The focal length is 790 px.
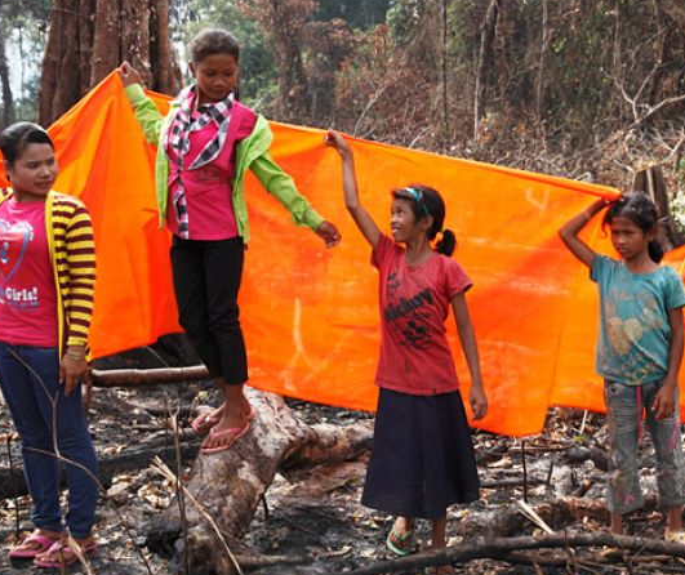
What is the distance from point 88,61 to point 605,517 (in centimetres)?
464

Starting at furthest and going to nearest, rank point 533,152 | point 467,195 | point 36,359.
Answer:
point 533,152 > point 467,195 > point 36,359

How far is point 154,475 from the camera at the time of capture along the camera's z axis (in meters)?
4.37

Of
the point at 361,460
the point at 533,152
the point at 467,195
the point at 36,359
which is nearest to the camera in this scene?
the point at 36,359

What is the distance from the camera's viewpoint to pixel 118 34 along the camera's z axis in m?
5.63

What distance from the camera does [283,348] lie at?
3.95 meters

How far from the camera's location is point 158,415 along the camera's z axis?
5361mm

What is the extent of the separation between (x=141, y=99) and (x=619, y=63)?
1608 cm

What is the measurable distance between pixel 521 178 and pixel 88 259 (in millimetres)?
1946

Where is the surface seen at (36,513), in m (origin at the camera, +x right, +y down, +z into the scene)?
(-1.25, 0.93, 3.31)

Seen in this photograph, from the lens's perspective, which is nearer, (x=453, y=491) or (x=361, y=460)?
(x=453, y=491)

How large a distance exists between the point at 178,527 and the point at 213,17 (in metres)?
36.0

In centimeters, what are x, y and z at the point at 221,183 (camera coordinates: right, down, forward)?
(-51, -44, 336)

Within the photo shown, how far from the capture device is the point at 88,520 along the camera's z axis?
328 centimetres

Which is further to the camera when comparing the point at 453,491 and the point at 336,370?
the point at 336,370

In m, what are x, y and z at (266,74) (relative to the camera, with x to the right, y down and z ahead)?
(-2.93, -8.24, 30.55)

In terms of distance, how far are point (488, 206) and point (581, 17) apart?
16.7 metres

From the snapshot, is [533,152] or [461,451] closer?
[461,451]

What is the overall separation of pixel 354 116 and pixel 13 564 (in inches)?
865

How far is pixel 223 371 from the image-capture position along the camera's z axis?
346 cm

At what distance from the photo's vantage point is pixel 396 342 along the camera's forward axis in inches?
128

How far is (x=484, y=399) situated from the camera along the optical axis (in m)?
3.25

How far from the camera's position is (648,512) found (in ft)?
12.1
